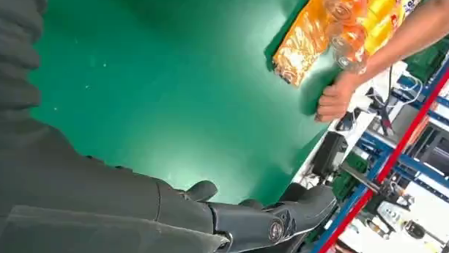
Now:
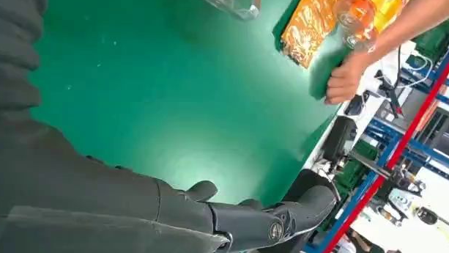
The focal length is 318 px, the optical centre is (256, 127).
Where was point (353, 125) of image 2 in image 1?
[343, 141]
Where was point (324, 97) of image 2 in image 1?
[314, 115]
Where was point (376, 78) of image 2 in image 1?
[367, 96]
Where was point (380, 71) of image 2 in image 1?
[372, 89]
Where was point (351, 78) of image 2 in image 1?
[342, 97]
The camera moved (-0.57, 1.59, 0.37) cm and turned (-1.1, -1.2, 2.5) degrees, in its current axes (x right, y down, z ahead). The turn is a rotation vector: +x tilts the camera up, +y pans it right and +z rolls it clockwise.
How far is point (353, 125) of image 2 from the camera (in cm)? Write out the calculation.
In image 1: (343, 141)
Lens distortion: small
With the camera's turn undone = (343, 141) rotated by (1.1, 1.2, -2.5) degrees = (351, 131)
Shift in y = 131 - 125 = 6 px, too small to triangulate
Estimated depth ~ 85.9 cm
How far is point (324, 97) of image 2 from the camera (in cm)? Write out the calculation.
In image 1: (314, 115)
Lens distortion: small
With the camera's turn undone = (314, 115) rotated by (1.1, 1.2, -2.5) degrees = (320, 106)
Shift in y = 106 - 97 = 9 px, too small to triangulate
Estimated depth ~ 66.2 cm
